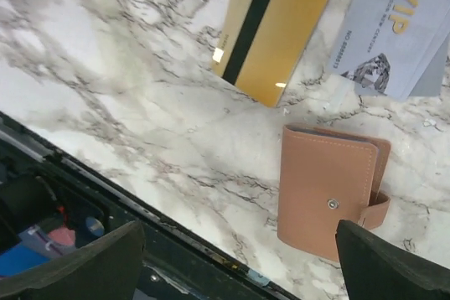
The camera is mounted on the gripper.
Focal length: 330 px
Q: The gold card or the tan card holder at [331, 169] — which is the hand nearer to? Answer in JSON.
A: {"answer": "tan card holder"}
